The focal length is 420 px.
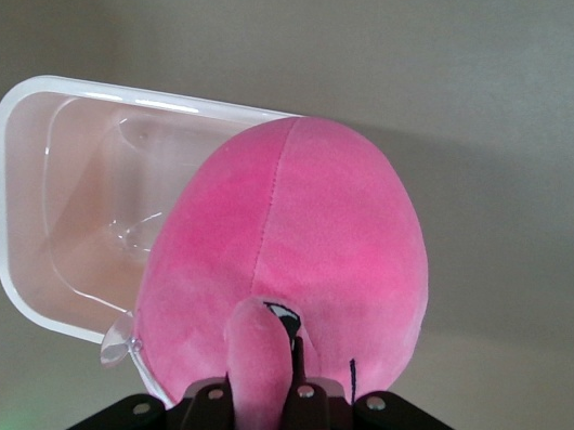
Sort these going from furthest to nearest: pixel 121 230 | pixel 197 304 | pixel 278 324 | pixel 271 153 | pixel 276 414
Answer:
pixel 121 230 → pixel 271 153 → pixel 197 304 → pixel 278 324 → pixel 276 414

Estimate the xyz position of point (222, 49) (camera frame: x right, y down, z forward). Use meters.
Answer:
(-0.068, -0.176, 0.442)

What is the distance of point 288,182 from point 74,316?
332mm

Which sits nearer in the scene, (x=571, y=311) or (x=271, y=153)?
(x=271, y=153)

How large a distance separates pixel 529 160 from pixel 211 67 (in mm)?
342

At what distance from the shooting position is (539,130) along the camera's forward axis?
1.315 feet

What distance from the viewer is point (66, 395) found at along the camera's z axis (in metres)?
0.616

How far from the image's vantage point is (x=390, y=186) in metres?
0.191

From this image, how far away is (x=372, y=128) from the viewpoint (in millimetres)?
433

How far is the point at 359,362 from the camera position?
0.166m

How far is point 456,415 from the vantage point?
1.641 feet

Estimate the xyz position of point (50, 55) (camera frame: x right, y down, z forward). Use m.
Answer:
(-0.273, -0.184, 0.484)

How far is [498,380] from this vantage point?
47.8cm

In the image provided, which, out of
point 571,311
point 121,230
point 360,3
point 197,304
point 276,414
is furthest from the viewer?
point 121,230

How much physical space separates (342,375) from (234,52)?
1.220ft

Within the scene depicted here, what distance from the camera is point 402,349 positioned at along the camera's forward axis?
0.178 metres

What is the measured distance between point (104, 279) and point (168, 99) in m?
0.255

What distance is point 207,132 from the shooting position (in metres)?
0.466

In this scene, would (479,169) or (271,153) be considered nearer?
(271,153)

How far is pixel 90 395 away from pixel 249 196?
571mm

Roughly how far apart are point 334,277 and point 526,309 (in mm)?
383

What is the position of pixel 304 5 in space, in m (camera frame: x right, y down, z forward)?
(0.018, -0.210, 0.415)

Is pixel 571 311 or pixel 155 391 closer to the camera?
pixel 155 391
